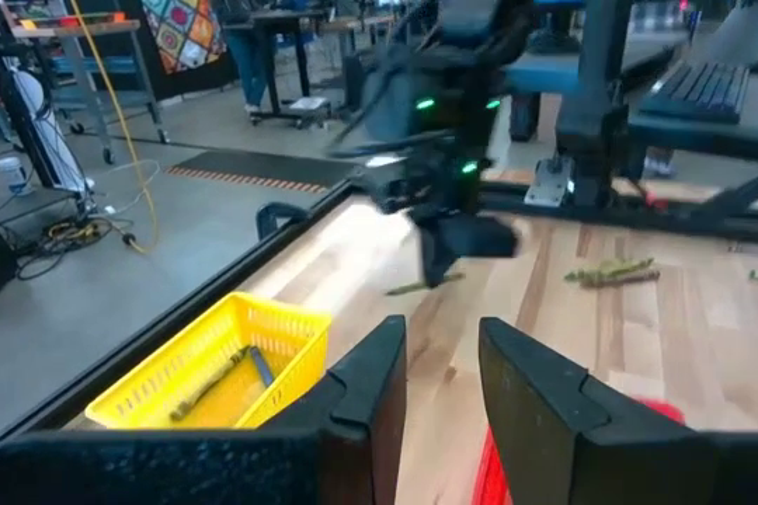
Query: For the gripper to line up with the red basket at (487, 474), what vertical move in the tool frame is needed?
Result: down 5.9 inches
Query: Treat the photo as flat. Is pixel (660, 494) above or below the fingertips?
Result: below
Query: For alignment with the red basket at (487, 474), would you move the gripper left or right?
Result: right
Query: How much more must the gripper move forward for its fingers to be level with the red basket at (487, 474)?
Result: approximately 4.1 inches
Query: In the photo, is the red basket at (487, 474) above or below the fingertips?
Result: below
